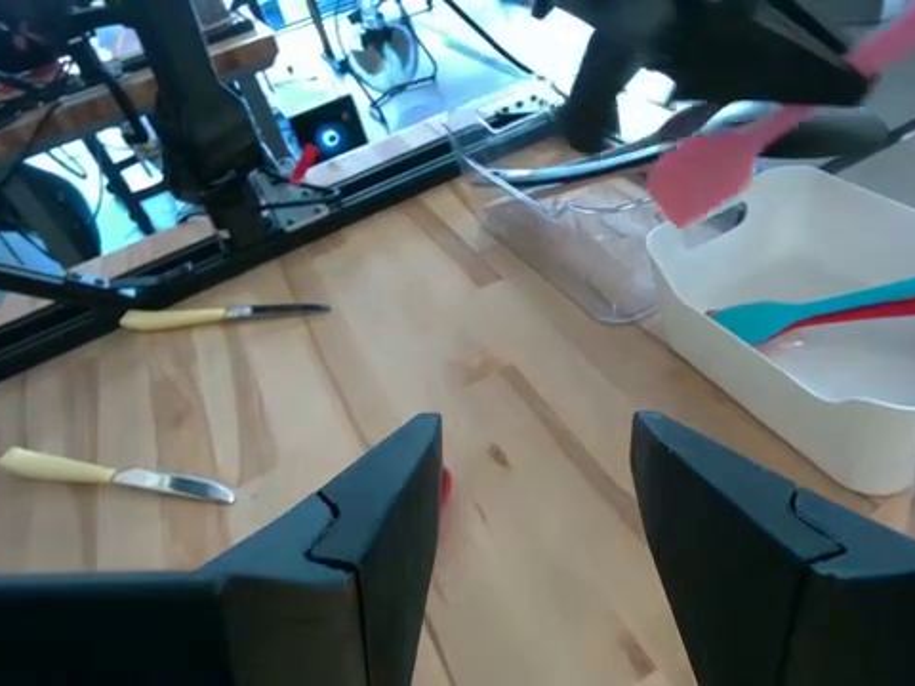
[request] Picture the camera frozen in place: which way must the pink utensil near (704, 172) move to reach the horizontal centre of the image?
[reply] left
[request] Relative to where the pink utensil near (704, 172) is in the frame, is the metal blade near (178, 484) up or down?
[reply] down
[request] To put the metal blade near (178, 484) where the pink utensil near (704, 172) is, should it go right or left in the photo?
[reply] right
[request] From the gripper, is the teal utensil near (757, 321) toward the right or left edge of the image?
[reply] right
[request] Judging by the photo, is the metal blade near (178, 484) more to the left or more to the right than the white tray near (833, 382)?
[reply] left
